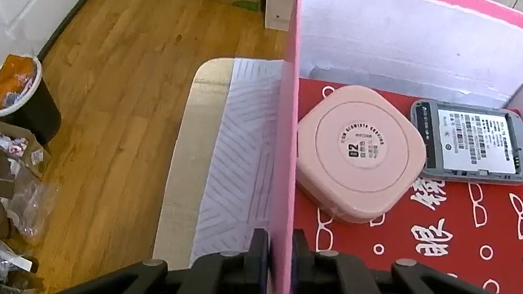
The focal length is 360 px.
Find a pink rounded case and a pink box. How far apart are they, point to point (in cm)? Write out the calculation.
Pink rounded case: pixel (361, 153), depth ≈ 19.8 cm
Pink box: pixel (390, 31), depth ≈ 21.3 cm
Gap across the image ≈ 8.4 cm
Depth gap = 21.3 - 19.8 = 1.5 cm
Straight-line distance = √(gap across the image² + depth gap²) = √(8.4² + 1.5²) = 8.5 cm
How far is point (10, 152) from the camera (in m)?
0.85
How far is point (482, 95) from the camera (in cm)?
24.5
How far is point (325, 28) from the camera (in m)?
0.22
